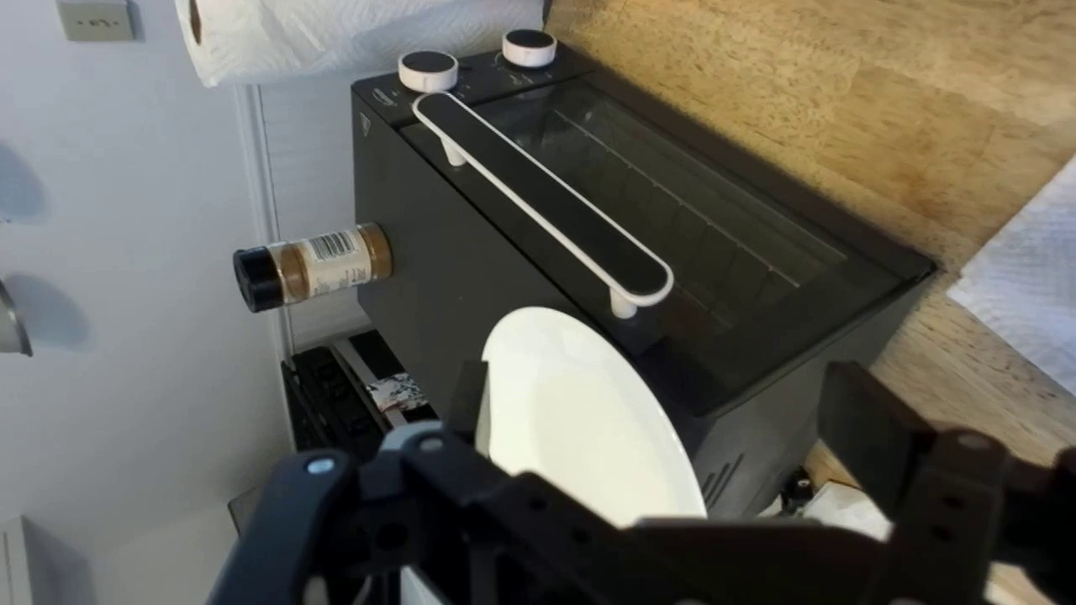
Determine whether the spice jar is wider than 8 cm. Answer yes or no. no
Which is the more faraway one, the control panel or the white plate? control panel
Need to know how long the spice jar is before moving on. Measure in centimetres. 10
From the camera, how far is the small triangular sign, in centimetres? 43
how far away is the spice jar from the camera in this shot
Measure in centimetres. 42
